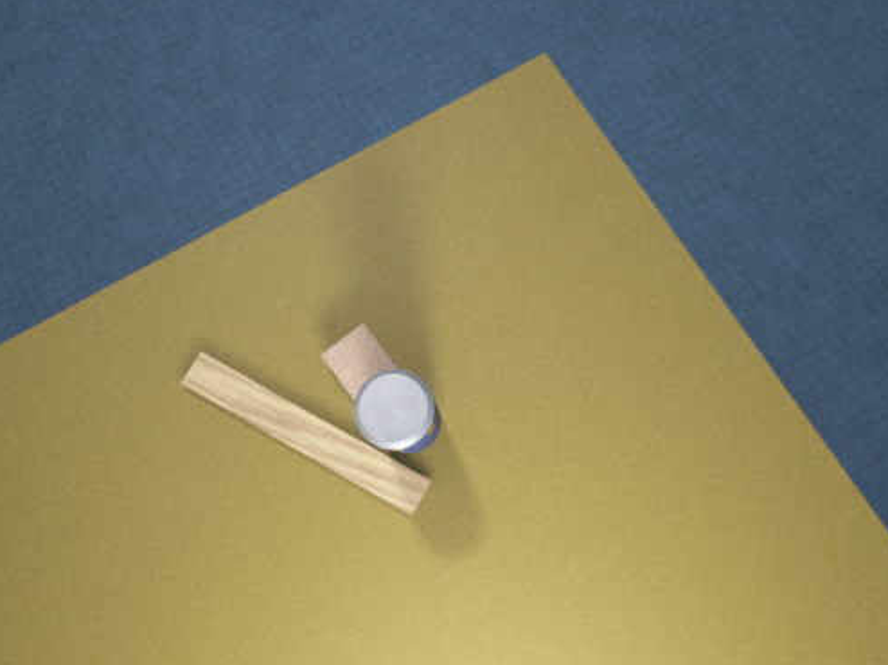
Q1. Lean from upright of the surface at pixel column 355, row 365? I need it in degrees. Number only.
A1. 90

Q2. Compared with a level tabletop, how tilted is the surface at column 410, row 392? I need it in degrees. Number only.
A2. 1

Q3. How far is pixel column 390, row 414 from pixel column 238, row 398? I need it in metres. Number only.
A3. 0.20

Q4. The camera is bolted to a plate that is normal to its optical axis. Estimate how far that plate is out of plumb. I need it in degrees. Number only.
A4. 77

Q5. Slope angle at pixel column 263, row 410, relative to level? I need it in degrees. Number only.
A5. 0

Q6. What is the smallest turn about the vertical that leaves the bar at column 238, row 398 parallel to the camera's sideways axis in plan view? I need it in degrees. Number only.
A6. 29

